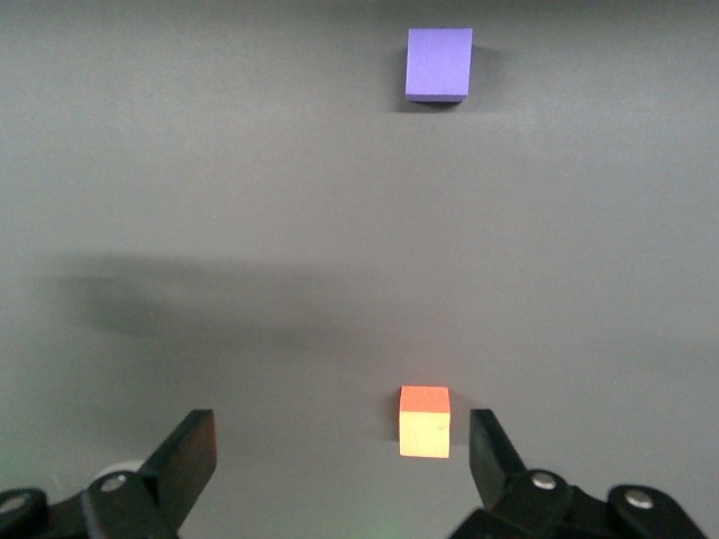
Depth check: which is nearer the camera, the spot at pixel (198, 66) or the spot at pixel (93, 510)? spot at pixel (93, 510)
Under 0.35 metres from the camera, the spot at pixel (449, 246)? no
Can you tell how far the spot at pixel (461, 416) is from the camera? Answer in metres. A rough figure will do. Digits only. 0.58
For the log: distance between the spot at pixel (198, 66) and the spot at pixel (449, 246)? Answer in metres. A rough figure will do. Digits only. 0.37
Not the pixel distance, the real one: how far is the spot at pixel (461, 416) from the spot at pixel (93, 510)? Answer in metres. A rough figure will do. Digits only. 0.53
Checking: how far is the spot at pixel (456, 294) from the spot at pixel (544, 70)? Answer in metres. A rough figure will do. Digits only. 0.27
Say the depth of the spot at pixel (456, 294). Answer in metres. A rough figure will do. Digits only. 0.54
